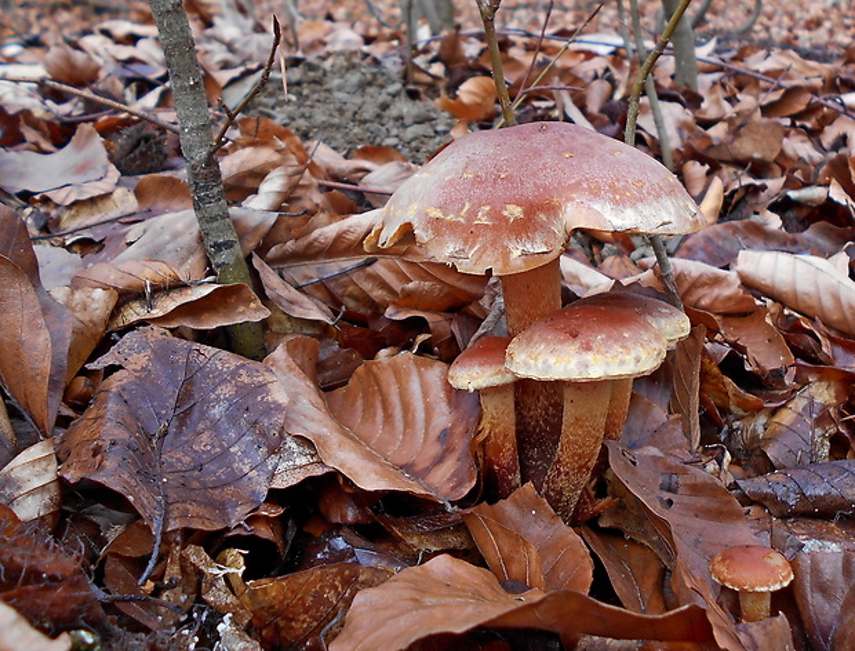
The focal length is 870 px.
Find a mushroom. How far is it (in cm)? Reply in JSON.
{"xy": [531, 228], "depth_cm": 20.7}
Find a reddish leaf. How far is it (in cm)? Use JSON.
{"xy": [179, 431], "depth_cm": 21.9}
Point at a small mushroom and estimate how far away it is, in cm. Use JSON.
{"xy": [584, 382], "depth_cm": 22.5}
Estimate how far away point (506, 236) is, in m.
0.21
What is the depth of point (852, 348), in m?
0.29
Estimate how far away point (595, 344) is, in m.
0.20
